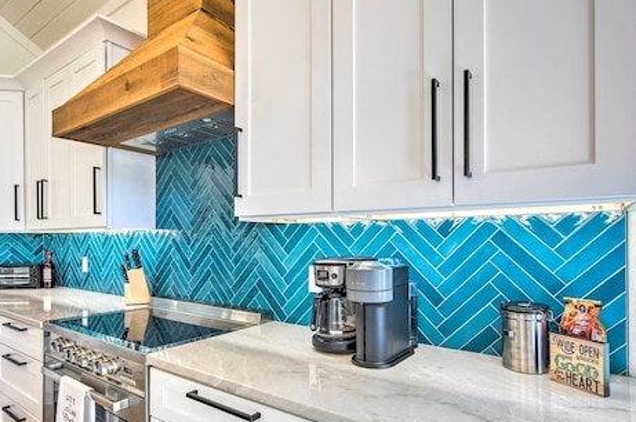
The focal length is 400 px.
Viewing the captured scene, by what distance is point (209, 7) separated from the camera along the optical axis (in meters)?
1.65

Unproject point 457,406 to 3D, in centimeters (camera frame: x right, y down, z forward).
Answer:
(31, 45, 94)

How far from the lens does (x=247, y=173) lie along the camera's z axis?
5.02 feet

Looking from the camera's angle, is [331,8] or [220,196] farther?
[220,196]

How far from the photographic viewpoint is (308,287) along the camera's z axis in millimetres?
1736

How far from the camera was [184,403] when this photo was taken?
1.17 metres

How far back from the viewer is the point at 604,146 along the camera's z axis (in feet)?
3.12

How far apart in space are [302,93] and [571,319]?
40.7 inches

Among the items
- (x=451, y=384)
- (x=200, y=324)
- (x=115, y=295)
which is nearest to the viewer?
(x=451, y=384)

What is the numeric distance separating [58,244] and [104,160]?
149cm

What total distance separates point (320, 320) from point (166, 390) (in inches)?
21.9

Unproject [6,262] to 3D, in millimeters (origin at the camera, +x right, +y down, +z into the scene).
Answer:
(-2561, 422, 3006)

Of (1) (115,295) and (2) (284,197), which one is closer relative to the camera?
(2) (284,197)

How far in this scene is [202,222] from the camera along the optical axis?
2137 mm

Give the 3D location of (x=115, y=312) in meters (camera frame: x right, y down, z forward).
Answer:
(-1.08, 0.54, 2.00)

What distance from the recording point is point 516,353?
118cm

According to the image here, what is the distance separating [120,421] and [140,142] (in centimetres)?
138

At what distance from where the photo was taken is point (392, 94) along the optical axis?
1.23 meters

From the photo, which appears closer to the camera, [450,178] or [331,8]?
[450,178]

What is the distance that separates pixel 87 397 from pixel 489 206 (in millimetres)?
1554

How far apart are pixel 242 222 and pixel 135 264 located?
80 centimetres

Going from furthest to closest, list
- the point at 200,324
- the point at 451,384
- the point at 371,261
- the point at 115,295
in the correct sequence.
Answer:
the point at 115,295
the point at 200,324
the point at 371,261
the point at 451,384

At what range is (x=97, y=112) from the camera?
163 cm
